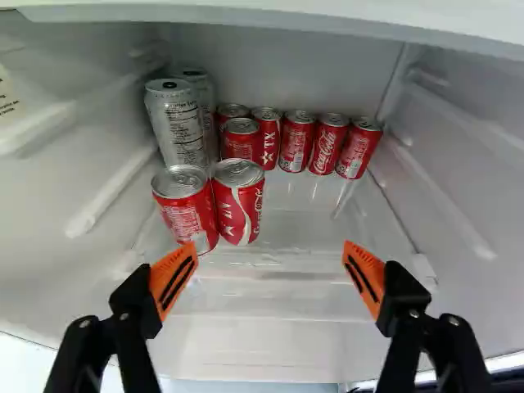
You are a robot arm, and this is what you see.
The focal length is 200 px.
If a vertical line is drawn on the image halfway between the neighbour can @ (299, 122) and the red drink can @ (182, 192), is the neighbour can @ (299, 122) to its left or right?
Right
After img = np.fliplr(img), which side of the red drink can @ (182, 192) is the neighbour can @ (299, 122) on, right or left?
Left
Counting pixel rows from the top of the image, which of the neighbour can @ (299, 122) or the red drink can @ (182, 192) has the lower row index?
The neighbour can
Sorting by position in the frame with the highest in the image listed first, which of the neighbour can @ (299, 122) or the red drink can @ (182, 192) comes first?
The neighbour can
